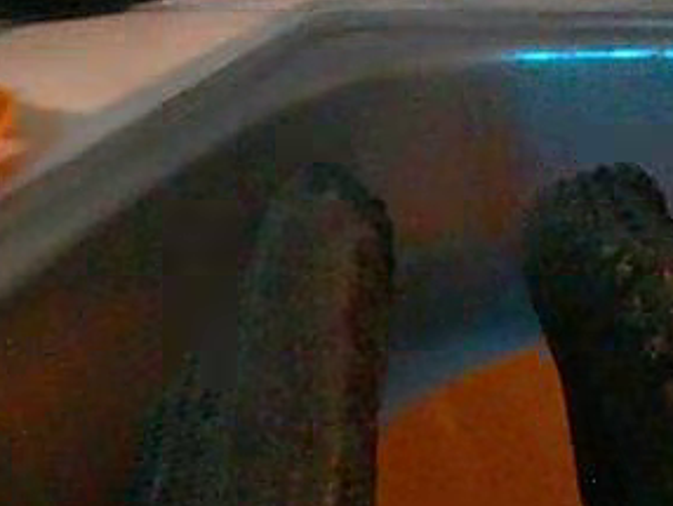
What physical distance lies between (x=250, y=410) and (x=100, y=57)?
0.416 meters

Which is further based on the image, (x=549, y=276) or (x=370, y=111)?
(x=370, y=111)

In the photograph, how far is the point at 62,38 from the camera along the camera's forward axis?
493 millimetres

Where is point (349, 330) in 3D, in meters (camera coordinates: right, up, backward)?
(0.001, -0.006, -0.072)

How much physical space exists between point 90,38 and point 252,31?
0.299 ft

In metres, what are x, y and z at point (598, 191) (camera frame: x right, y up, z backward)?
(0.026, 0.006, -0.091)

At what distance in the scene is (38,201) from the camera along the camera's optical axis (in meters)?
0.305

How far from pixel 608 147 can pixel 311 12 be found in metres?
0.168

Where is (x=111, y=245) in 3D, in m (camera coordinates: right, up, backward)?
(-0.071, 0.003, -0.302)

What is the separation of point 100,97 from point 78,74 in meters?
0.044

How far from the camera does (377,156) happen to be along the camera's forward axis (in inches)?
15.66

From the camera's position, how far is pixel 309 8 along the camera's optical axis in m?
0.479

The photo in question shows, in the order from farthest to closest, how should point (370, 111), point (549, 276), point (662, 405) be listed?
1. point (370, 111)
2. point (549, 276)
3. point (662, 405)

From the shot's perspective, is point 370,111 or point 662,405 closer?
point 662,405

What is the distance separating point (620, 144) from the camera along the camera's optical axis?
384 millimetres

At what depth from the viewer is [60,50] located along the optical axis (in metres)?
0.475

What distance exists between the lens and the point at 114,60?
44.6 cm

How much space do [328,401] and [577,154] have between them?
34.7 centimetres

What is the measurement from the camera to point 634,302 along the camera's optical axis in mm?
74

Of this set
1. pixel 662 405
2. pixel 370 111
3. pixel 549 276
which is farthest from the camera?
pixel 370 111

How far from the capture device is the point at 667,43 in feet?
1.207

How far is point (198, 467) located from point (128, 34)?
1.480ft
